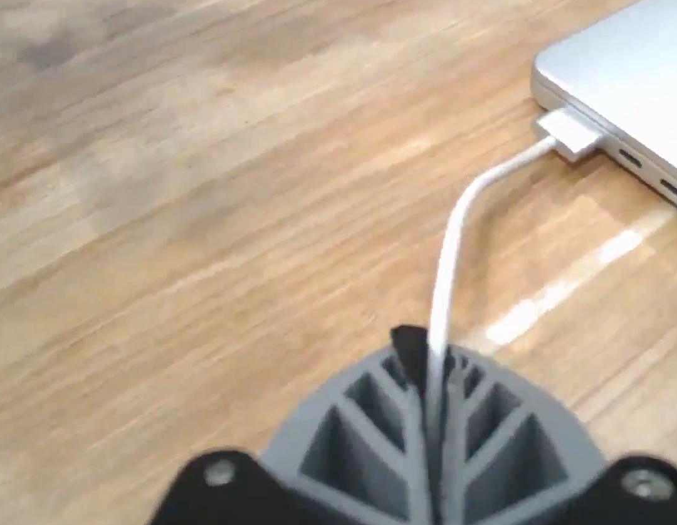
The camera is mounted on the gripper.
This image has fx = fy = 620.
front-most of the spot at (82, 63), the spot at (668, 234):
the spot at (668, 234)
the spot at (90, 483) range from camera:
14.0 cm
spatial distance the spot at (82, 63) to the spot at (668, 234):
22.4 cm
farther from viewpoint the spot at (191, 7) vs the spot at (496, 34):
the spot at (191, 7)
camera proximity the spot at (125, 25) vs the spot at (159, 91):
the spot at (159, 91)
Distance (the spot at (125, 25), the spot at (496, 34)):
15.7 cm
